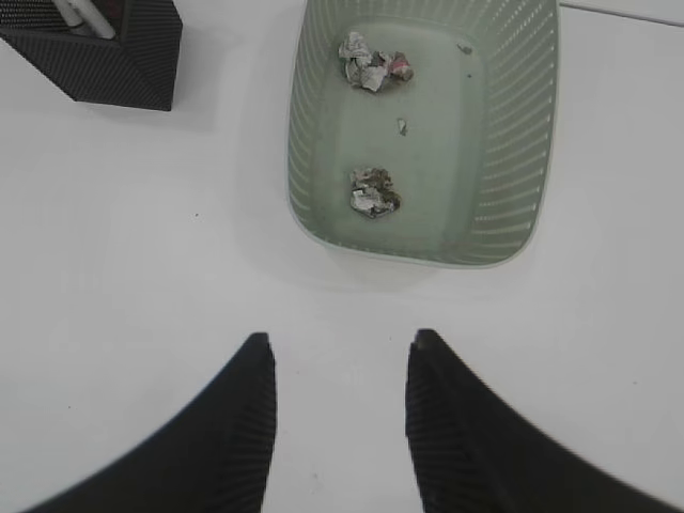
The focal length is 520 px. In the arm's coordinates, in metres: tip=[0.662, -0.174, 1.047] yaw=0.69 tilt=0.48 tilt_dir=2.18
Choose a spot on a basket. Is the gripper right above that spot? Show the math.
Basket: pixel (468, 165)
Spot straight below the gripper: (316, 289)
Error right in the picture ≈ 0.116 m
Error up in the picture ≈ 0.094 m
Picture right, in the arm's axes = (cos(yaw), sin(yaw)) = (cos(0.69), sin(0.69)) = (0.771, 0.637)
Picture up, in the arm's axes = (-sin(yaw), cos(yaw)) = (-0.637, 0.771)
Move = error right * picture right + error up * picture up = 0.116 * (0.771, 0.637) + 0.094 * (-0.637, 0.771) = (0.030, 0.146) m
Target = tip + move = (0.662, -0.174) + (0.030, 0.146) = (0.692, -0.028) m
Length of the move = sqrt(0.030^2 + 0.146^2) = 0.149 m
Lined up (within 0.02 m)? 0.149 >= 0.02, so no
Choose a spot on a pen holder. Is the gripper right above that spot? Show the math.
Pen holder: pixel (126, 70)
Spot straight below the gripper: (316, 289)
Error right in the picture ≈ -0.117 m
Error up in the picture ≈ 0.138 m
Picture right, in the arm's axes = (cos(yaw), sin(yaw)) = (cos(0.69), sin(0.69)) = (0.771, 0.637)
Picture up, in the arm's axes = (-sin(yaw), cos(yaw)) = (-0.637, 0.771)
Move = error right * picture right + error up * picture up = -0.117 * (0.771, 0.637) + 0.138 * (-0.637, 0.771) = (-0.178, 0.032) m
Target = tip + move = (0.662, -0.174) + (-0.178, 0.032) = (0.484, -0.142) m
Length of the move = sqrt((-0.178)^2 + 0.032^2) = 0.181 m
Lined up (within 0.02 m)? 0.181 >= 0.02, so no
